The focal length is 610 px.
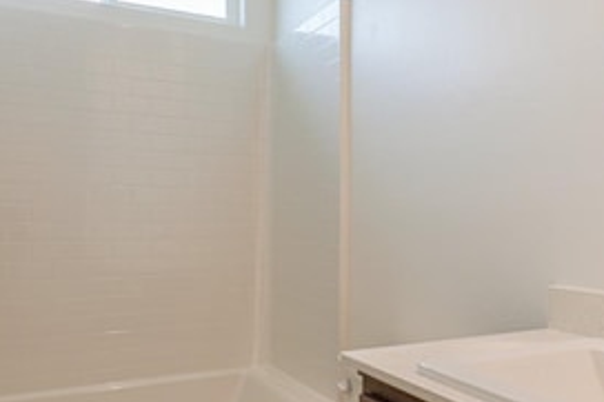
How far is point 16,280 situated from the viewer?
8.86ft

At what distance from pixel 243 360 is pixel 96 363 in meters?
0.68

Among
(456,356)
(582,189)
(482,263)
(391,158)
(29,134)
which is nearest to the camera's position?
(456,356)

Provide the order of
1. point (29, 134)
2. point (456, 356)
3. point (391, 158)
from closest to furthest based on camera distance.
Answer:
point (456, 356) < point (391, 158) < point (29, 134)

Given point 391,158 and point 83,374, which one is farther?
point 83,374

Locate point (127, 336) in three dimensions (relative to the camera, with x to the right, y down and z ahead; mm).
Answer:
(-788, 630, 2858)

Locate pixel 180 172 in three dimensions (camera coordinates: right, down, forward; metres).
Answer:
(-0.56, -0.13, 2.98)

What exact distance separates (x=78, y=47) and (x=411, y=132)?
5.42 feet

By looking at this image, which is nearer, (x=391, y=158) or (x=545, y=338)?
(x=545, y=338)

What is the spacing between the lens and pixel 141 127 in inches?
115

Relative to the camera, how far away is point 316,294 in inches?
99.4

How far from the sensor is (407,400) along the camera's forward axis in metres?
1.02

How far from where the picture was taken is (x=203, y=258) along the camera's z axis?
118 inches

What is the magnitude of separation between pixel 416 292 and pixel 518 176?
0.57 meters

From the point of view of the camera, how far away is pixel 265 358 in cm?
305

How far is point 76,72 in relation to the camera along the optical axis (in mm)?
2810

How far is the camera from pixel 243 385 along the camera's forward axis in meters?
2.93

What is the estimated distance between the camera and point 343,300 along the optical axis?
231 cm

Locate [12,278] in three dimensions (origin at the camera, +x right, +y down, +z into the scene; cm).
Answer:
(-122, 34, 269)

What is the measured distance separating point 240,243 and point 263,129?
59cm

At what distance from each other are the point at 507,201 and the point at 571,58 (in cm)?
38

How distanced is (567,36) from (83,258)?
2226mm

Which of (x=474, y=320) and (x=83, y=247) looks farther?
(x=83, y=247)
